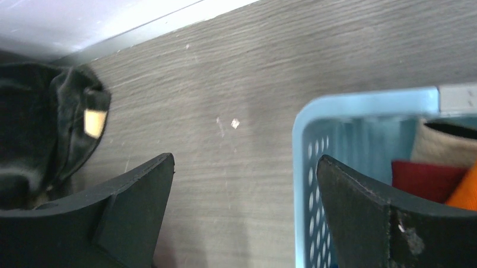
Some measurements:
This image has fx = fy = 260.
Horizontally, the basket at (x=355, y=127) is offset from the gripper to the right.
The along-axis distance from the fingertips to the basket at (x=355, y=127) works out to 4.6 centimeters.
